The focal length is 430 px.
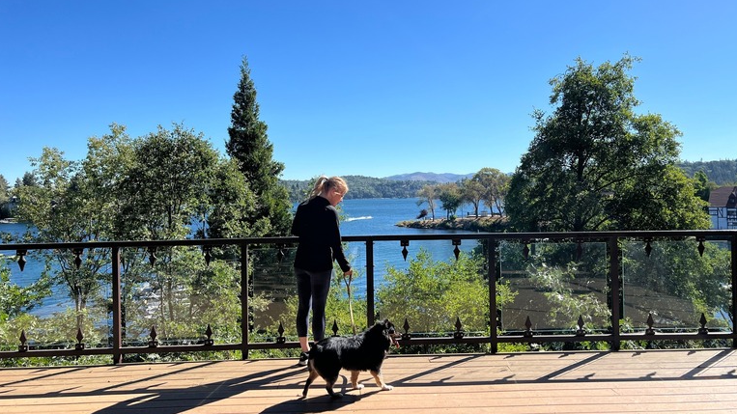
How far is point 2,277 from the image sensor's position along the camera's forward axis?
4.59m

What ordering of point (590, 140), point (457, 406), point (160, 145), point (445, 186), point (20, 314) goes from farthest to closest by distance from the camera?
point (445, 186) > point (590, 140) > point (160, 145) > point (20, 314) > point (457, 406)

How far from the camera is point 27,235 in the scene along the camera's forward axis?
52.7 feet

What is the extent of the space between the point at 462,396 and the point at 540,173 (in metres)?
18.7

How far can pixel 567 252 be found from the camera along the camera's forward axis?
12.2 feet

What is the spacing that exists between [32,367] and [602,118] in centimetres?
2171

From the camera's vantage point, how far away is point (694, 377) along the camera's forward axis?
296 cm

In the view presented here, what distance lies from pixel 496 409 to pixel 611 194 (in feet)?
65.5

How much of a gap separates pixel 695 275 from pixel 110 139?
62.1ft

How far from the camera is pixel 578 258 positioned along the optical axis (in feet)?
12.2

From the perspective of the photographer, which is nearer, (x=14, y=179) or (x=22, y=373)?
(x=22, y=373)

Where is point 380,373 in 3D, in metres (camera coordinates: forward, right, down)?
(2.79, 0.08, 1.10)

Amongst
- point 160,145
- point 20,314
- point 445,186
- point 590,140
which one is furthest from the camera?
point 445,186

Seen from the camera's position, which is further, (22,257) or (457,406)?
(22,257)

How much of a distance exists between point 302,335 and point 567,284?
2.33 meters

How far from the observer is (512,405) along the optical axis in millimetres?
2543

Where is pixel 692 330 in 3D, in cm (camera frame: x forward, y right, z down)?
(370, 282, 108)

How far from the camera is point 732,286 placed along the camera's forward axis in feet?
12.3

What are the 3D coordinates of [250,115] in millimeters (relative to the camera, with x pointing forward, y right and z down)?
(28801, -7941, -6178)

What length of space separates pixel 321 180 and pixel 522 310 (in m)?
2.09

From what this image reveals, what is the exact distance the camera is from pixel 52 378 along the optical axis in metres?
3.17

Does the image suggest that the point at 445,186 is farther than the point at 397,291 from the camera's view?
Yes

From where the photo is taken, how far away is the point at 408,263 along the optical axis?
158 inches
